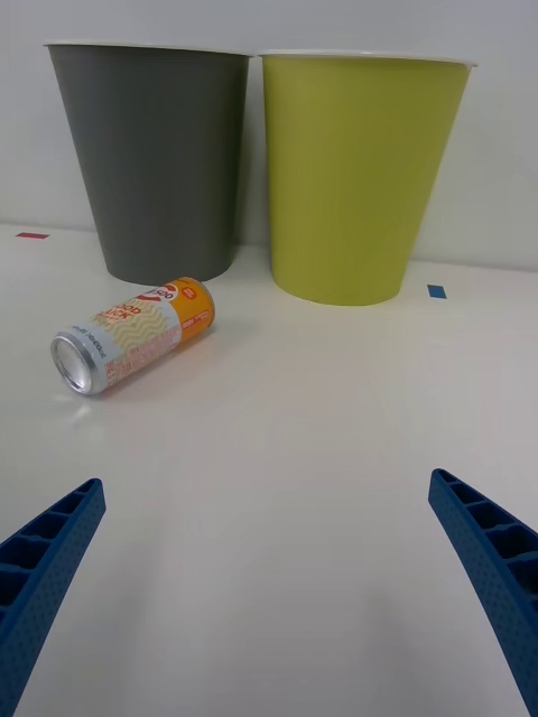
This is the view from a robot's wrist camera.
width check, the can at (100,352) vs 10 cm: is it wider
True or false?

False.

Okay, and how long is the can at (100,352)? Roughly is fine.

About 14 cm.

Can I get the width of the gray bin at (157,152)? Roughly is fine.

About 17 cm.

